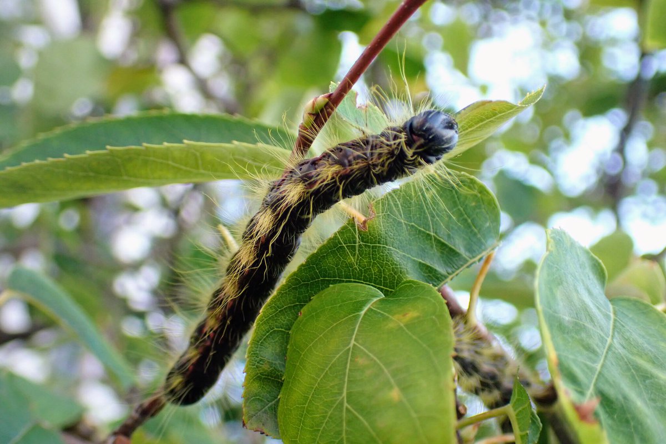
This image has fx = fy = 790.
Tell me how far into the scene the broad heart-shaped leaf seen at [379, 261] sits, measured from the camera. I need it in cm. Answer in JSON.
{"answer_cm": 9.9}
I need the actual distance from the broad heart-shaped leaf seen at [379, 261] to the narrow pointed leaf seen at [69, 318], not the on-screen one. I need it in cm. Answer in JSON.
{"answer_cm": 7.9}
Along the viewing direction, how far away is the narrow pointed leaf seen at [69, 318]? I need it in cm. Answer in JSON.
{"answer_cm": 15.2}
